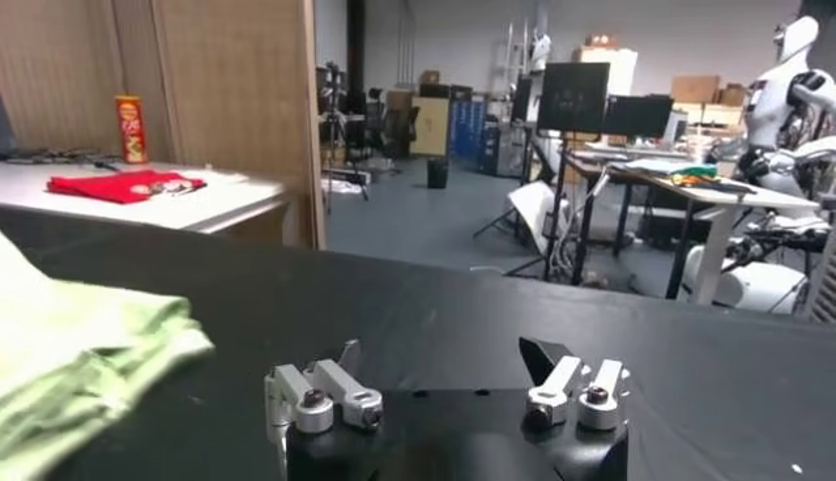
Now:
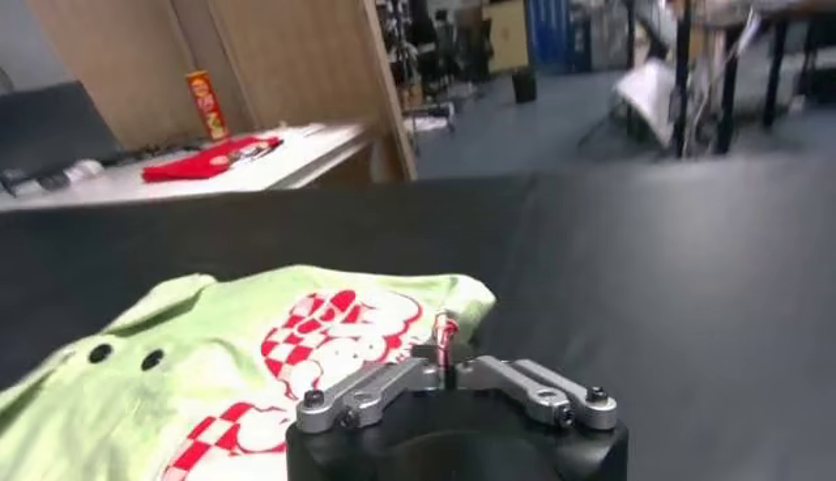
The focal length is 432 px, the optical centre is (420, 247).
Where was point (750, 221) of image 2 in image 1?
[527, 324]
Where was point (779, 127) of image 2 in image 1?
[624, 257]
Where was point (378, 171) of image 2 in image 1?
[289, 228]
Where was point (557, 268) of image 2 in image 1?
[407, 335]
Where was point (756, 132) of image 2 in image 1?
[607, 257]
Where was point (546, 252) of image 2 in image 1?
[403, 324]
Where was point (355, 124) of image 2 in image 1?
[278, 184]
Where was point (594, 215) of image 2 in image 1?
[441, 304]
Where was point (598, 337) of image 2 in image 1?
[418, 380]
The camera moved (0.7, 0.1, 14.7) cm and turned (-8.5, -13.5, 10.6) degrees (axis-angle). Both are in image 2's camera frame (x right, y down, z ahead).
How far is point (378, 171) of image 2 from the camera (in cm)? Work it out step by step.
Match in image 1: (289, 228)
Lens distortion: small
Corrected for the turn = (289, 228) rotated by (8.5, 13.5, -10.6) degrees = (386, 180)
Disparity in y = 180 - 171 = 9 px, too small to triangulate
Depth by eye ~ 124.0 cm
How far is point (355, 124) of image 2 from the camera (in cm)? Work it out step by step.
Match in image 1: (278, 184)
Lens distortion: small
Corrected for the turn = (278, 184) rotated by (8.5, 13.5, -10.6) degrees = (367, 139)
Disparity in y = 139 - 124 = 15 px
Pixels from centre = 139 - 247 = -108 px
Depth = (focal length * move down - pixels from centre * move ahead) / disparity = (432 * 0.1 - (-108) * 14.7) / 15 = (43.2 - (-1587.6)) / 15 = 1630.8 / 15 = 108.7 cm
